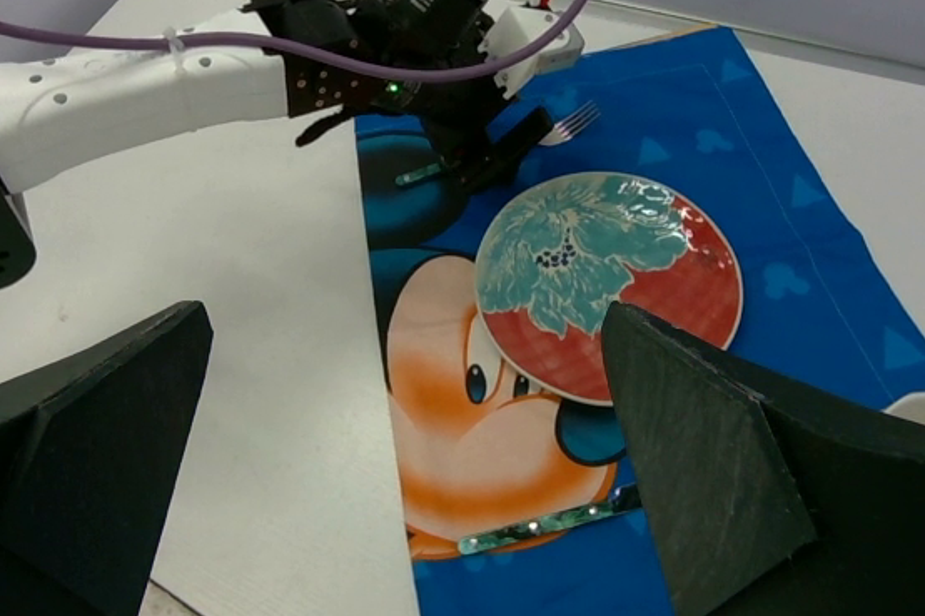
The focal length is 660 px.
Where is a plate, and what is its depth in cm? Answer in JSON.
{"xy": [586, 239], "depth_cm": 58.4}
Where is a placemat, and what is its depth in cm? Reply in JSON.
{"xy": [486, 443], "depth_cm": 51.7}
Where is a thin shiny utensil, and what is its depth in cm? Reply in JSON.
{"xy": [625, 498], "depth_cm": 47.8}
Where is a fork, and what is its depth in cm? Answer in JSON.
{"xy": [586, 114], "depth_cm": 66.4}
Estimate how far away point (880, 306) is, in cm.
51.8
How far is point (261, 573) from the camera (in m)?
0.496
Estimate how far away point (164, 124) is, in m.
0.405
